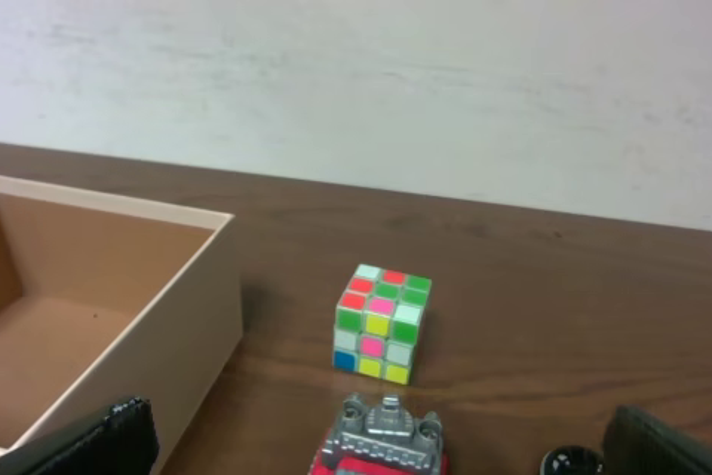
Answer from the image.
Please check if the fingers are aligned to the multicoloured cube within 4 cm. (yes/no)

No.

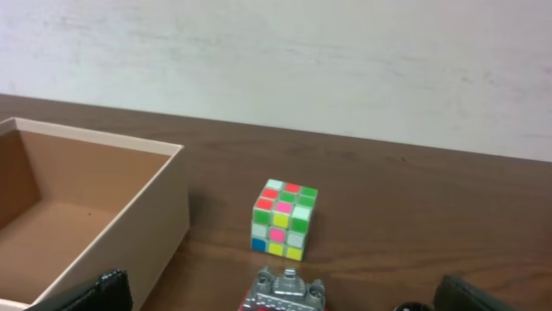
Please check if the fingers are aligned to the multicoloured cube within 4 cm. (yes/no)

No.

